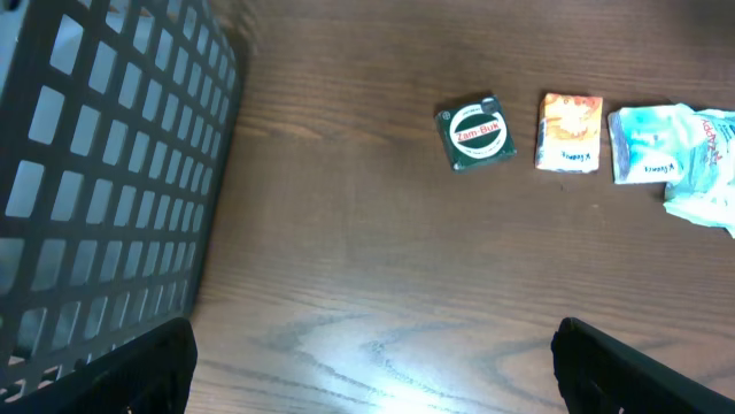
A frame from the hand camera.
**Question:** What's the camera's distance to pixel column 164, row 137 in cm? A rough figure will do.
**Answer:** 27

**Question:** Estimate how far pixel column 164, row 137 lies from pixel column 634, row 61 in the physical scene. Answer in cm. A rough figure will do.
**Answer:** 46

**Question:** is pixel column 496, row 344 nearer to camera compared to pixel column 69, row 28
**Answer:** no

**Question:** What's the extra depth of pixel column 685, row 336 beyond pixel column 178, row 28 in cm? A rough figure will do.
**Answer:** 10

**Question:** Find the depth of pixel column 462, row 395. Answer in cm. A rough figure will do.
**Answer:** 37

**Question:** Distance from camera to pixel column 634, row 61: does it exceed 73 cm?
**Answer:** no

